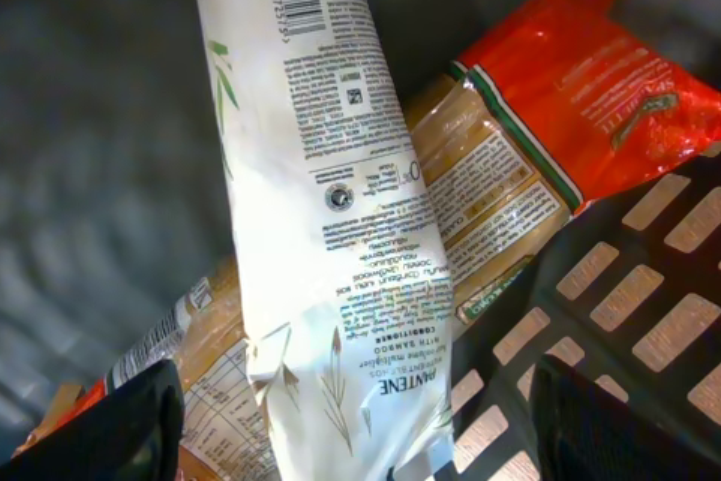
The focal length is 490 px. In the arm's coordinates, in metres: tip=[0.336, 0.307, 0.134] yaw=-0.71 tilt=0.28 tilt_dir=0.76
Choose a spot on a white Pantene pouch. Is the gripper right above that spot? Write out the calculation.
White Pantene pouch: pixel (344, 268)
Where the gripper would land: (351, 293)
Error right in the image ≈ -0.002 m
Error up in the image ≈ 0.007 m
Image right, in the arm's axes = (cos(yaw), sin(yaw)) = (cos(-0.71), sin(-0.71)) = (0.758, -0.652)
Image up, in the arm's axes = (-sin(yaw), cos(yaw)) = (0.652, 0.758)
Move = error right × image right + error up × image up = -0.002 × (0.758, -0.652) + 0.007 × (0.652, 0.758) = (0.003, 0.007) m
New position = tip + move = (0.336, 0.307) + (0.003, 0.007) = (0.339, 0.314) m
Length of the move = √(0.003² + 0.007²) = 0.008 m
Lined up (within 0.02 m)? 0.008 < 0.02, so yes
